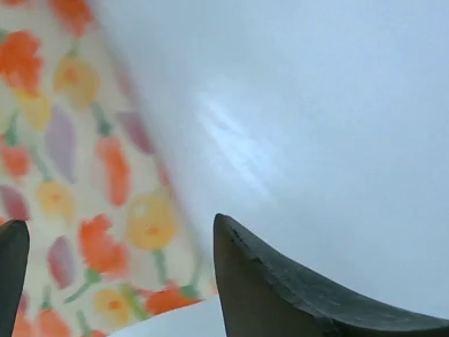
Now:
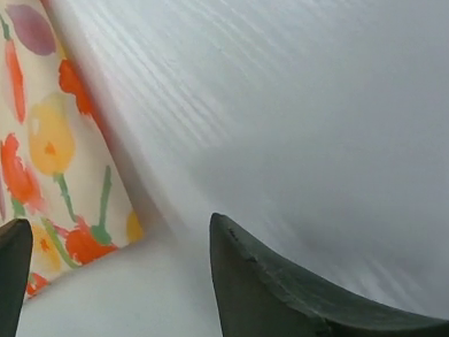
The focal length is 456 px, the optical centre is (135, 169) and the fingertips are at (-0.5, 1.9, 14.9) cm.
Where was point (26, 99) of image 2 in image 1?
[131, 188]
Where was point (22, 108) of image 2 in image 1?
[122, 195]
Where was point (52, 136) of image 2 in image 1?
[157, 219]
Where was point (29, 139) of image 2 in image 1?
[127, 221]
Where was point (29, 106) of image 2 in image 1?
[134, 194]
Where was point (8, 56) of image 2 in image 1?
[103, 149]
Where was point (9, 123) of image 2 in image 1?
[98, 205]
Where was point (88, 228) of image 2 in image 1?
[178, 288]
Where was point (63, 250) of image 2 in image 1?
[139, 307]
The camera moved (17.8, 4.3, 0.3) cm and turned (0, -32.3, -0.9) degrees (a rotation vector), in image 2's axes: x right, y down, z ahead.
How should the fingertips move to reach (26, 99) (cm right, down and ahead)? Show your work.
Match in image 1: (131, 188)
Lens distortion: small
Without the rotation = (131, 188) rotated by (0, 32.3, 0.9) degrees = (417, 194)
Parallax in x = 417 - 26 = 391 px
Pixels from centre = 417 - 135 = 282 px
Depth = (focal length * move right - pixels from centre * move ahead) / parallax = (456 * 17.8 - 282 * 0.3) / 391 = (8116.8 - 84.6) / 391 = 8032.2 / 391 = 20.5 cm
Right of the camera = (x - centre x) * depth / focal length = (26 - 135) * 20.5 / 456 = -4.9 cm
Down from the camera = (y - centre y) * depth / focal length = (99 - 169) * 20.5 / 456 = -3.1 cm
Offset = (right, down, depth) - fingertips = (-4.9, -3.1, 20.5) - (-0.5, 1.9, 14.9) = (-4.4, -5.0, 5.6) cm
Is that point where the fingertips would close? no
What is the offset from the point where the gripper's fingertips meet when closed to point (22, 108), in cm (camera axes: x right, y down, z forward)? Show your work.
Match in image 1: (122, 195)
Lens distortion: small
Without the rotation = (122, 195) rotated by (0, 32.3, 0.9) degrees = (405, 201)
Parallax in x = 405 - 22 = 383 px
Pixels from centre = 405 - 135 = 270 px
Depth = (focal length * move right - pixels from centre * move ahead) / parallax = (456 * 17.8 - 270 * 0.3) / 383 = (8116.8 - 81) / 383 = 8035.8 / 383 = 21.0 cm
Right of the camera = (x - centre x) * depth / focal length = (22 - 135) * 21.0 / 456 = -5.2 cm
Down from the camera = (y - centre y) * depth / focal length = (108 - 169) * 21.0 / 456 = -2.8 cm
Offset = (right, down, depth) - fingertips = (-5.2, -2.8, 21.0) - (-0.5, 1.9, 14.9) = (-4.7, -4.7, 6.1) cm
Is that point where the fingertips would close? no
